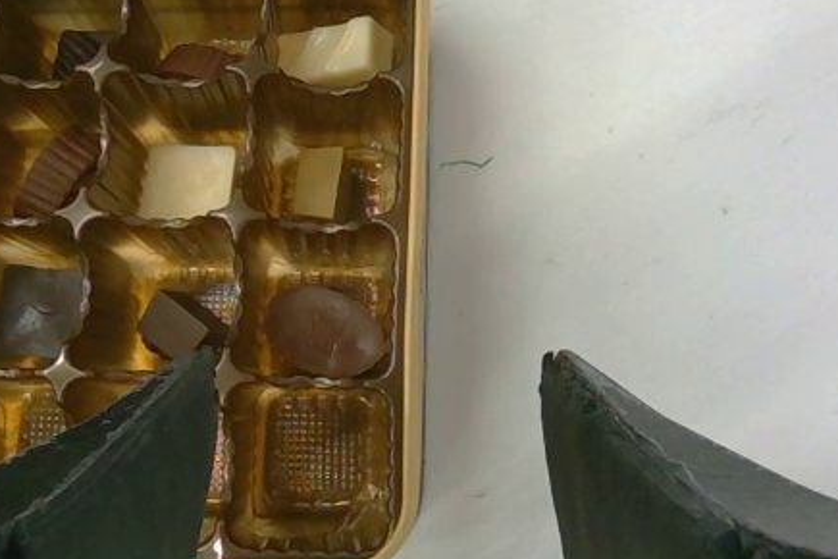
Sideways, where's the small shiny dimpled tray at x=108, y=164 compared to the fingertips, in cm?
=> Left: 7.6 centimeters.
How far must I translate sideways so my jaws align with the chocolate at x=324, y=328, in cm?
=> Left: 1.6 centimeters.
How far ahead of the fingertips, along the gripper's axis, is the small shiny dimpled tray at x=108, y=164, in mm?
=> Roughly 90 millimeters.
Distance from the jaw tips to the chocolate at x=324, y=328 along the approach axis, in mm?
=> Roughly 59 millimeters.
